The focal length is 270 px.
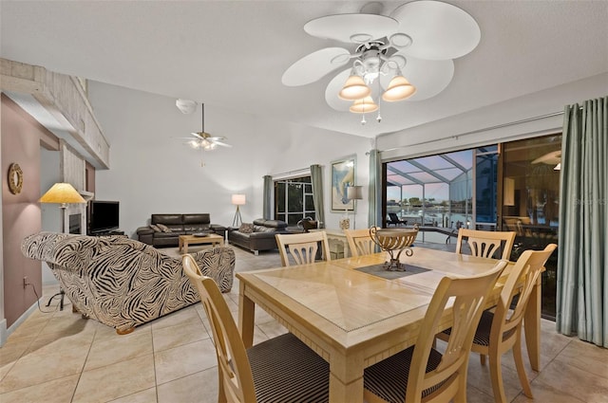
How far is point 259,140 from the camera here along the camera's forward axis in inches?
345

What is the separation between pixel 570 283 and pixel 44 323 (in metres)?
4.89

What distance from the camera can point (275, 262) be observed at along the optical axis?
17.4 ft

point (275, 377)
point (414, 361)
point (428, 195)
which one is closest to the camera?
point (414, 361)

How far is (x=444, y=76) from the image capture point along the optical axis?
158 centimetres

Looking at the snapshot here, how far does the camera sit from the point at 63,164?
3.66 m

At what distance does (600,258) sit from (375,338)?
104 inches

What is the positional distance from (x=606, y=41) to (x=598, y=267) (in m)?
1.75

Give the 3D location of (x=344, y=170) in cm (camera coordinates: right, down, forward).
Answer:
(81, -63, 539)

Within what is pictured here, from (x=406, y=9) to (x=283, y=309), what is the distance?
139cm

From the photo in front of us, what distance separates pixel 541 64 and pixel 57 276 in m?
4.51

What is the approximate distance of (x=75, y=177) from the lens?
427 centimetres

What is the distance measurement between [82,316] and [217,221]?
5679 millimetres

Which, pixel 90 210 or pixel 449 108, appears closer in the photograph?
pixel 449 108

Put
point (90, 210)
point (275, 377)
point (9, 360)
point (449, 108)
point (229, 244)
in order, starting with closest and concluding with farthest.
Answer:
1. point (275, 377)
2. point (9, 360)
3. point (449, 108)
4. point (90, 210)
5. point (229, 244)

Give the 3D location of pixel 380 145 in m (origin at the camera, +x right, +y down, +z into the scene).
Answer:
(1.27, -0.93, 4.46)

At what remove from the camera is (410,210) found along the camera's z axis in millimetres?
6277

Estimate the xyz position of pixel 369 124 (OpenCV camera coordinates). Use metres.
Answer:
(0.90, -1.06, 3.72)

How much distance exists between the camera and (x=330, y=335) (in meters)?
0.90

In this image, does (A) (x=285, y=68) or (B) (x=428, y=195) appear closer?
(A) (x=285, y=68)

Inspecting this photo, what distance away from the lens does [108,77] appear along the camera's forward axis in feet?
7.16

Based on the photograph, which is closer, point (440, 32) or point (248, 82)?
point (440, 32)

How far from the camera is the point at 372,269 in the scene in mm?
1769
